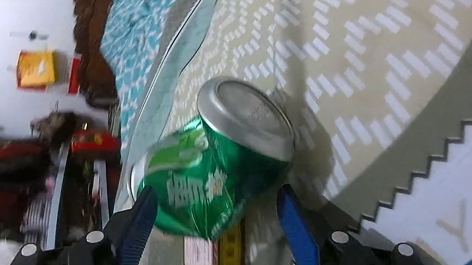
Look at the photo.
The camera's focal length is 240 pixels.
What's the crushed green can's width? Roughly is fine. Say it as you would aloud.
Two inches
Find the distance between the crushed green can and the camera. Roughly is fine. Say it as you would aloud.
Four inches
